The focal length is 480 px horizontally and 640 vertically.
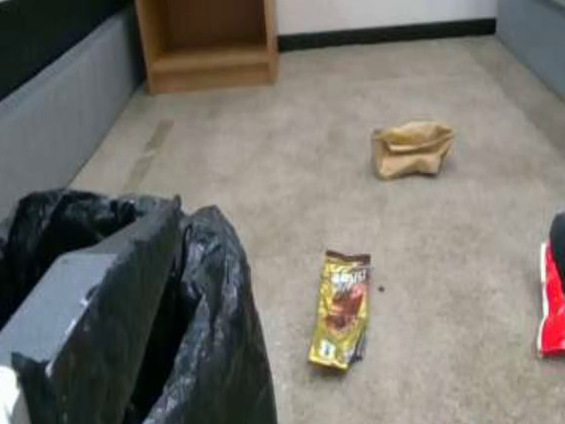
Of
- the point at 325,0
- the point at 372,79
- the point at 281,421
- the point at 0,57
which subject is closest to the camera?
the point at 281,421

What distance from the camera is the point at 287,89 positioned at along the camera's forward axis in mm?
1532

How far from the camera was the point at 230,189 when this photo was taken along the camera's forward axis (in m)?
1.066

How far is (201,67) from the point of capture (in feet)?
5.153

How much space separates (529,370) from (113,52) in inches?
49.64

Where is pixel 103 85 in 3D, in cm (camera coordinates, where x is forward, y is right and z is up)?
(135.1, -48.0, 25.5)

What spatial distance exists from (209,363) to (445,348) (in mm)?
480

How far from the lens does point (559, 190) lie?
0.922m

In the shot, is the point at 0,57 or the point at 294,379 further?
the point at 0,57

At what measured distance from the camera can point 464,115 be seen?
49.12 inches

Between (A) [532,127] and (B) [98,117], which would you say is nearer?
(A) [532,127]

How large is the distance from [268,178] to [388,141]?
27.4 centimetres

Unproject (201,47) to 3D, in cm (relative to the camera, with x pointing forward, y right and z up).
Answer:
(173.0, -28.2, 43.0)

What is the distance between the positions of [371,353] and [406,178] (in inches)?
17.45

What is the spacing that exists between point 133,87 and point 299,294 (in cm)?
102.7

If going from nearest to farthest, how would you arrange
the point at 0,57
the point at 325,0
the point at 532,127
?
the point at 0,57, the point at 532,127, the point at 325,0

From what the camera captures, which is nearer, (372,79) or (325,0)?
(372,79)

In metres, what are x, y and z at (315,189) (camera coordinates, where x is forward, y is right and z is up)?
(1.031, 0.072, 0.036)

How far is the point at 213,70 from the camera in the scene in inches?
61.86

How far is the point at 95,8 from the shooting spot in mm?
1426

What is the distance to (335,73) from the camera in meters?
1.595

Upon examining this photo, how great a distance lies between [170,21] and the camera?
5.915ft

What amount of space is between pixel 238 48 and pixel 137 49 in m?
0.332
